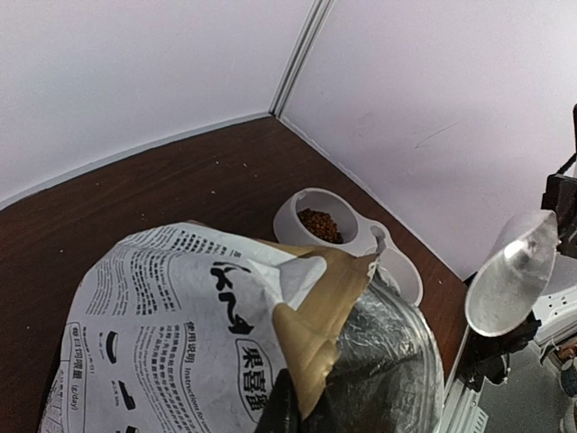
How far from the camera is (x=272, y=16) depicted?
1.834ft

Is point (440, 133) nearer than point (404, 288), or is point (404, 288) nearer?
point (404, 288)

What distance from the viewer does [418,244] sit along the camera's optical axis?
66.5 centimetres

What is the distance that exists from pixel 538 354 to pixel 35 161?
118.4 centimetres

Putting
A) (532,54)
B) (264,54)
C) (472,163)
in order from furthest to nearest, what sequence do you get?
(264,54)
(472,163)
(532,54)

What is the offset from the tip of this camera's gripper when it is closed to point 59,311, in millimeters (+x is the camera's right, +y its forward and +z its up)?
(-305, 204, -57)

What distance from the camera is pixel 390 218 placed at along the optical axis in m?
0.686

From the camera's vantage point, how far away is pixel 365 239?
52.4 cm

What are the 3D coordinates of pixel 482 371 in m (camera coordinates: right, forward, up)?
(0.370, 0.475, -0.288)

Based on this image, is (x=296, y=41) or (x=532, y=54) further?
(x=296, y=41)

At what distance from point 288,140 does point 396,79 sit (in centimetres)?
30.3

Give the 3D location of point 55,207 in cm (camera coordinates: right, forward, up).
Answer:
(-38.7, 38.2, 3.0)

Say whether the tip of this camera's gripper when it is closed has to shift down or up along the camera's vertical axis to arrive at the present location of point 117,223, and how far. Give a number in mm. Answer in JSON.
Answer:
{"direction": "up", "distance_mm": 57}

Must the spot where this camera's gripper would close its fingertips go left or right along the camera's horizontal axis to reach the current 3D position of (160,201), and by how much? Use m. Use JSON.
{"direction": "left", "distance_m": 0.228}

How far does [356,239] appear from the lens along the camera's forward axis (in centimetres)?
51.5

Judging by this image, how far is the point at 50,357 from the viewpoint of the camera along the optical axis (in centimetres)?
25.8

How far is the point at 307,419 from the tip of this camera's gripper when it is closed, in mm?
26

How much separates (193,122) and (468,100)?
607 mm

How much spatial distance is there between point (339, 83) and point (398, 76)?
0.511 ft

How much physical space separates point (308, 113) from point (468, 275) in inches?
24.06

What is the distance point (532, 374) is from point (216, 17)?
3.433 ft

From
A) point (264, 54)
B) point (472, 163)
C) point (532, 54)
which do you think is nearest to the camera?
point (532, 54)

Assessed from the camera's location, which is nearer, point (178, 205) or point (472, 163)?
point (178, 205)

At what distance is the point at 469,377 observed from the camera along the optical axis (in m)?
0.454

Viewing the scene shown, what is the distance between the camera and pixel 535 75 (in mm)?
427

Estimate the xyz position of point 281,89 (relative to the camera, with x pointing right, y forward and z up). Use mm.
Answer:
(-39, 785, 377)

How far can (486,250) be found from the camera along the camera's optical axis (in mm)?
645
